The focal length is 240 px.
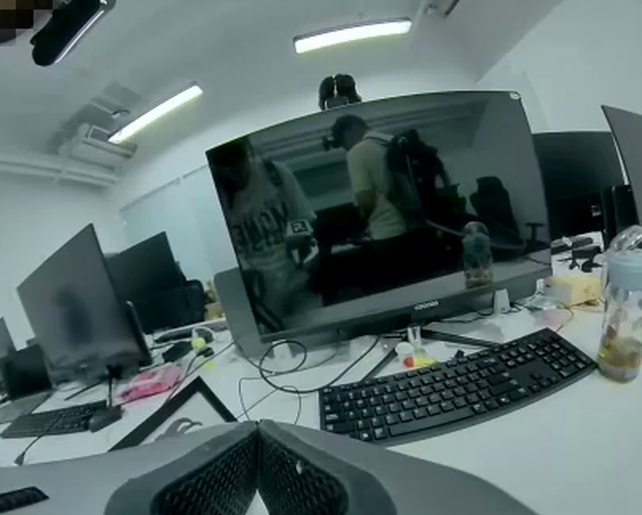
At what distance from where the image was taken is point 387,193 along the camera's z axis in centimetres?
40.5

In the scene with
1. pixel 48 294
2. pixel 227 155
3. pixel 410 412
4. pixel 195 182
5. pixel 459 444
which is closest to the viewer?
pixel 459 444

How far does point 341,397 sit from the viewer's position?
1.077 ft

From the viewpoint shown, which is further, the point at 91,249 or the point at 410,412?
the point at 91,249

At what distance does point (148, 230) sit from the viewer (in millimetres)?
2956

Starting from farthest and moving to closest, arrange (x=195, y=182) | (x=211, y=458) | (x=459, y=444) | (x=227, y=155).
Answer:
1. (x=195, y=182)
2. (x=227, y=155)
3. (x=459, y=444)
4. (x=211, y=458)

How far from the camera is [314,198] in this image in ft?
1.309

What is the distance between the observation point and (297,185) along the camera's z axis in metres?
0.395

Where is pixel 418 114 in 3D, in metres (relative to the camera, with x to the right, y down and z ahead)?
(0.171, -0.243, 0.397)

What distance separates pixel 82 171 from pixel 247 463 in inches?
151.39

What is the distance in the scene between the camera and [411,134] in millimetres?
399

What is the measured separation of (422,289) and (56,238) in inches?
143.56

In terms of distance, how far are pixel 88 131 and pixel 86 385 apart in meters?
3.130

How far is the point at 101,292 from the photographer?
1.370ft

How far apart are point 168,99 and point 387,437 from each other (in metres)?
3.038

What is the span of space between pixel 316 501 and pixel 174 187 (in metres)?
3.655

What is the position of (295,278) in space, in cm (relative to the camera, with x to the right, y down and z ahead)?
(-4.2, 3.5, 41.0)

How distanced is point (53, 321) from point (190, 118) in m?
3.347

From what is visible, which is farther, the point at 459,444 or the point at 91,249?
the point at 91,249

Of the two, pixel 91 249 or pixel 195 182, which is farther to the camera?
pixel 195 182

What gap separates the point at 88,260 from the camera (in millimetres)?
408

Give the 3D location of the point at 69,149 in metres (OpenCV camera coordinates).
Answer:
(-2.941, -1.568, 1.925)

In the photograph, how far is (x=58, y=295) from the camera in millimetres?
424
